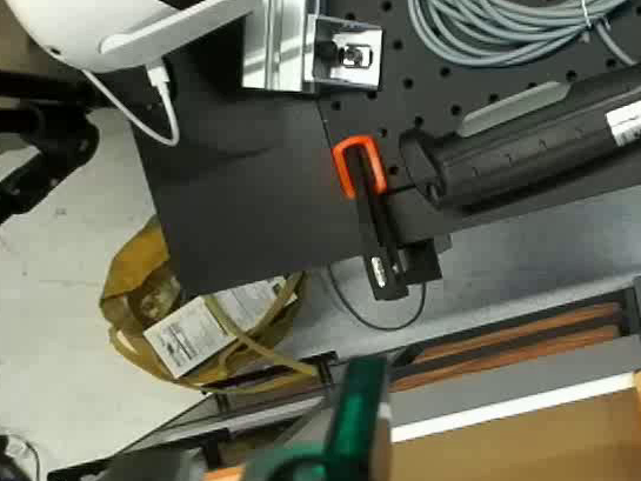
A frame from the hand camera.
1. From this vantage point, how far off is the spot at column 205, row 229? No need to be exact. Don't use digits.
Sixty-six centimetres.
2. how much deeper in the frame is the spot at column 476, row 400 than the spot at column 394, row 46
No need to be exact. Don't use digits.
Eighteen centimetres.
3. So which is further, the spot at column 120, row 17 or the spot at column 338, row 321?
The spot at column 338, row 321.
